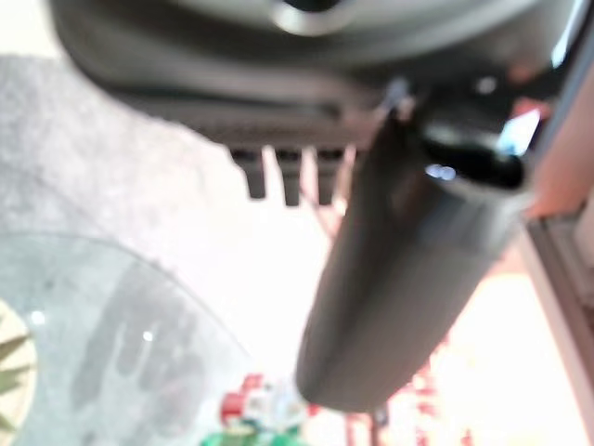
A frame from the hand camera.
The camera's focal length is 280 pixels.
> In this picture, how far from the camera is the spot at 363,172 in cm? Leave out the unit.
6.6
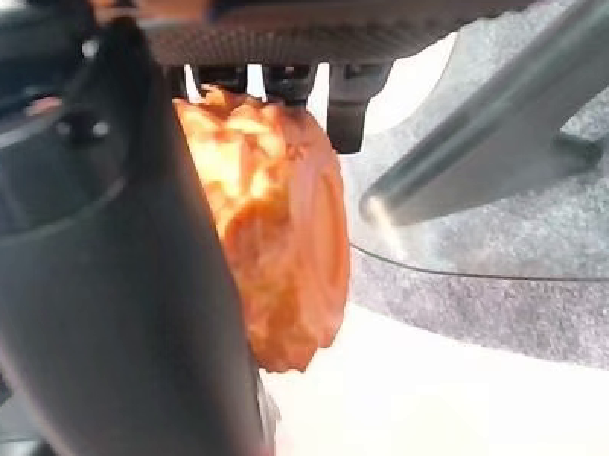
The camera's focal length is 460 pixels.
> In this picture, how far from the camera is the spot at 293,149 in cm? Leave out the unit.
11.6
